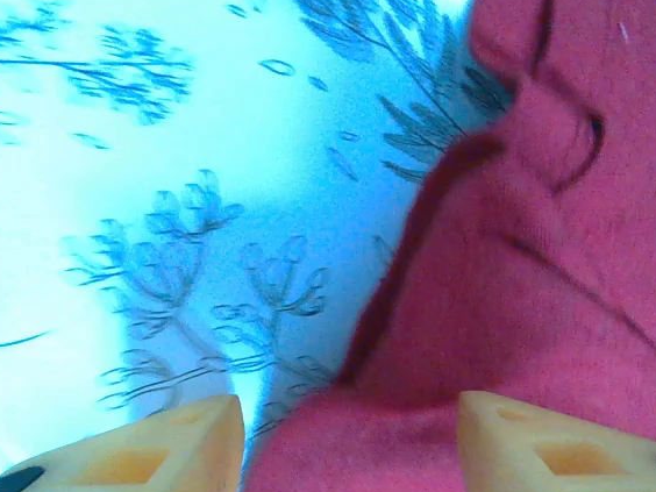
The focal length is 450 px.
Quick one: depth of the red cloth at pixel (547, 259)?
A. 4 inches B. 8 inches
A. 4 inches
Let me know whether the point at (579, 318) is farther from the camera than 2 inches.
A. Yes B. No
A. Yes
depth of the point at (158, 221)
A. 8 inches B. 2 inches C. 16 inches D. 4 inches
D. 4 inches
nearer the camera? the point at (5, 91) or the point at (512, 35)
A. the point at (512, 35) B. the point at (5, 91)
B. the point at (5, 91)
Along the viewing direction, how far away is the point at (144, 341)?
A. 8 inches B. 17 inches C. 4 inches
C. 4 inches
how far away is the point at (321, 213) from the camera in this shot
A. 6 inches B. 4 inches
B. 4 inches
